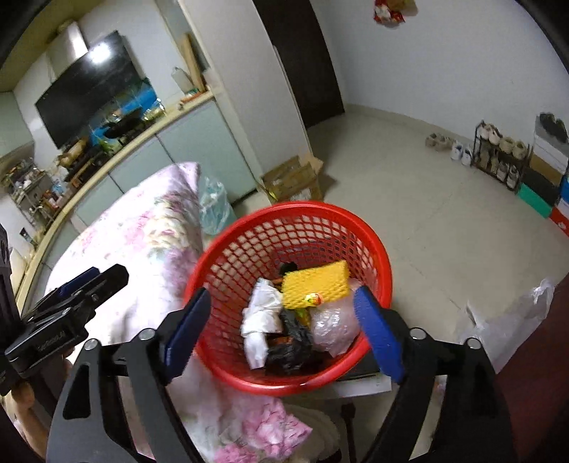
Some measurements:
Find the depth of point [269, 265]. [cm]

30.0cm

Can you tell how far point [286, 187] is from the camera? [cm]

108.2cm

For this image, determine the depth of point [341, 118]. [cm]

200.6cm

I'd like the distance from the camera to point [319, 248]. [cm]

28.4cm

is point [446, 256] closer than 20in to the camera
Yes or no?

No

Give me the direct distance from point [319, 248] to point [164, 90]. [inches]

68.1in

